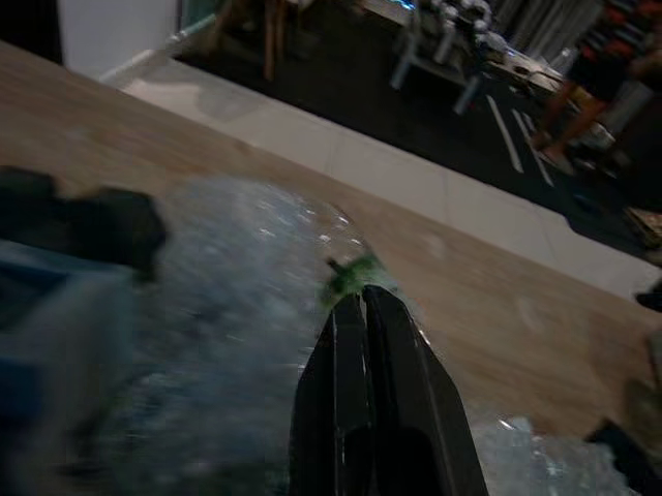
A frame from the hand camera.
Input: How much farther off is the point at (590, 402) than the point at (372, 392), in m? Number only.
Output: 0.207
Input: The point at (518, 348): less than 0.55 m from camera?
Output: yes
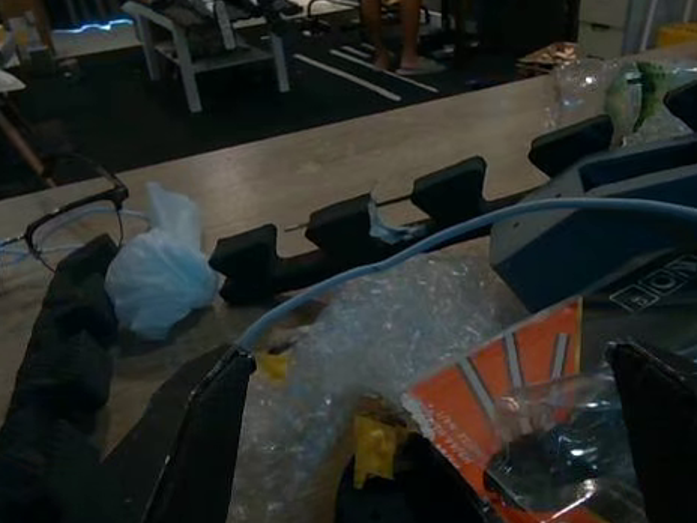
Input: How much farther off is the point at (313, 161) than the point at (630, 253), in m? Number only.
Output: 0.294
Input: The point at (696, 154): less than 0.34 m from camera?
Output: yes
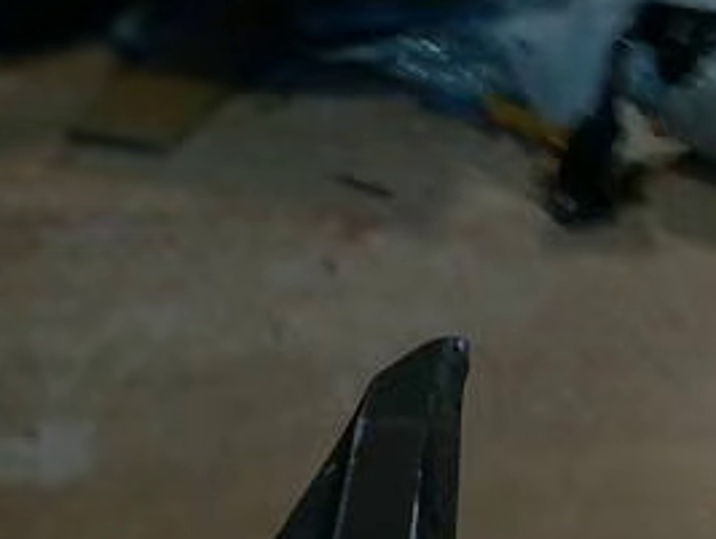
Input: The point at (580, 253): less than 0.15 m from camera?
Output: no
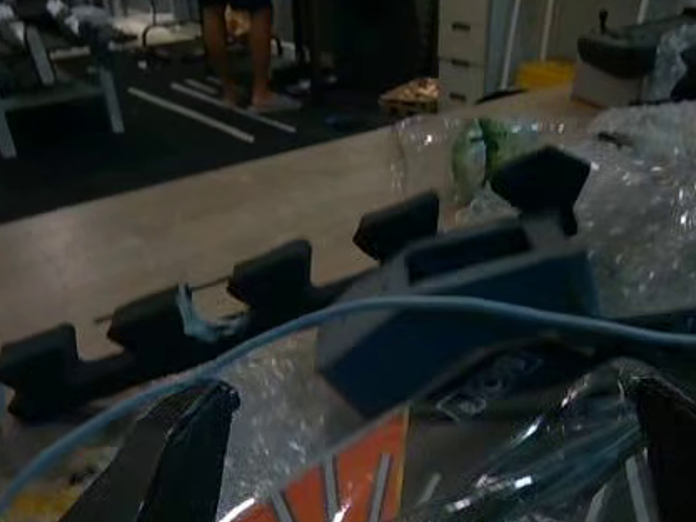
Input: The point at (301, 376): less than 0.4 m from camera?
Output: yes
